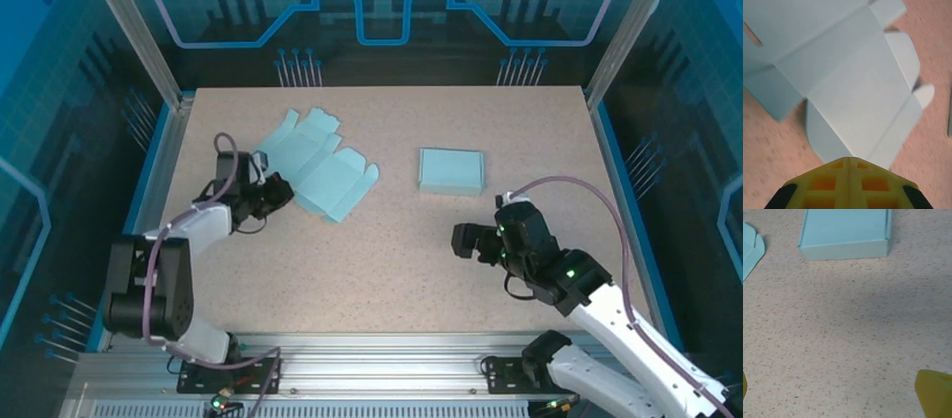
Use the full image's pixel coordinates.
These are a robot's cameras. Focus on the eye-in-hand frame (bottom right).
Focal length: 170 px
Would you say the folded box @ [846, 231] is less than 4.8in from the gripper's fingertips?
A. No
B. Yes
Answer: A.
